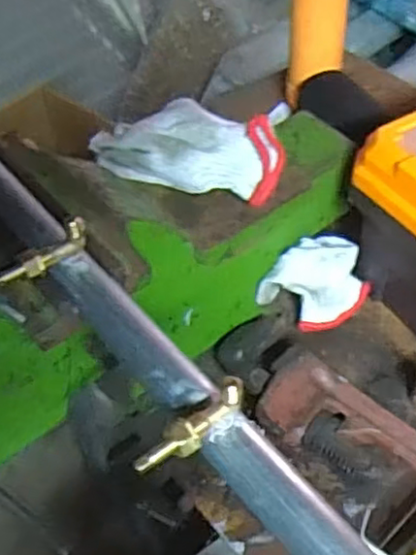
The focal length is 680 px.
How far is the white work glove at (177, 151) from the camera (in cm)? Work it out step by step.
Endpoints: (89, 145), (286, 155)
True size ≈ 17.9 cm
Apparent size = √((286 - 89)² + (155 - 145)²) = 197 px
Depth = focal length · true size / apparent size = 680 · 17.9 / 197 = 61.8 cm
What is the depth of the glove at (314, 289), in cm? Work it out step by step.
Endpoints: (255, 291), (370, 290)
True size ≈ 12.0 cm
Apparent size = √((370 - 255)² + (291 - 290)²) = 115 px
Depth = focal length · true size / apparent size = 680 · 12.0 / 115 = 71.0 cm
